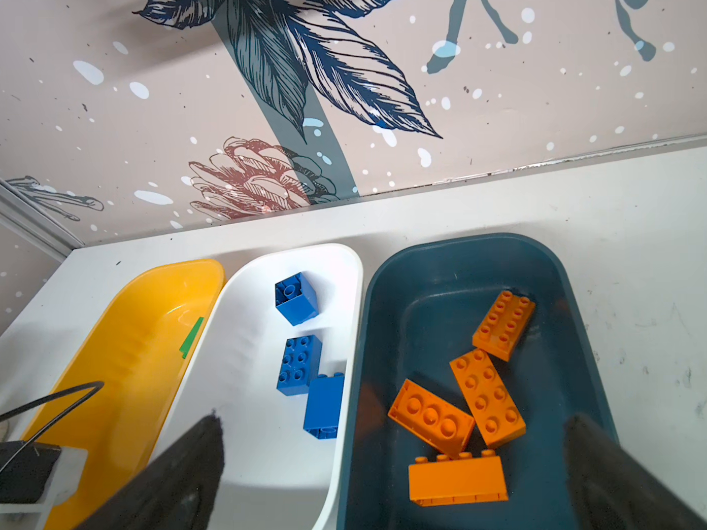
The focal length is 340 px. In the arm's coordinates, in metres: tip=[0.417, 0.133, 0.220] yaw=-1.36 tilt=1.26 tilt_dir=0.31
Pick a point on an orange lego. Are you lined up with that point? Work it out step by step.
Orange lego: pixel (441, 425)
Spot straight below the gripper: (480, 528)
Gap right in the image ≈ -0.017 m
Gap up in the image ≈ 0.058 m
Image right, in the arm's axes = (cos(yaw), sin(yaw)) = (cos(-1.36), sin(-1.36)) = (0.209, -0.978)
Image up, in the arm's axes = (-sin(yaw), cos(yaw)) = (0.978, 0.209)
Move = gap right × image right + gap up × image up = -0.017 × (0.209, -0.978) + 0.058 × (0.978, 0.209) = (0.053, 0.029) m
New position = tip + move = (0.417, 0.133) + (0.053, 0.029) = (0.470, 0.162) m
Length of the move = √(0.053² + 0.029²) = 0.060 m
Lined up (within 0.02 m)? 0.060 ≥ 0.02, so no
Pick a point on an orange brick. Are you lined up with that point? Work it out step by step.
Orange brick: pixel (498, 332)
Spot straight below the gripper: (480, 528)
Gap right in the image ≈ 0.041 m
Gap up in the image ≈ 0.117 m
Image right, in the arm's axes = (cos(yaw), sin(yaw)) = (cos(-1.36), sin(-1.36)) = (0.209, -0.978)
Image up, in the arm's axes = (-sin(yaw), cos(yaw)) = (0.978, 0.209)
Move = gap right × image right + gap up × image up = 0.041 × (0.209, -0.978) + 0.117 × (0.978, 0.209) = (0.123, -0.016) m
New position = tip + move = (0.417, 0.133) + (0.123, -0.016) = (0.540, 0.117) m
Length of the move = √(0.123² + (-0.016)²) = 0.124 m
Lined up (within 0.02 m)? 0.124 ≥ 0.02, so no
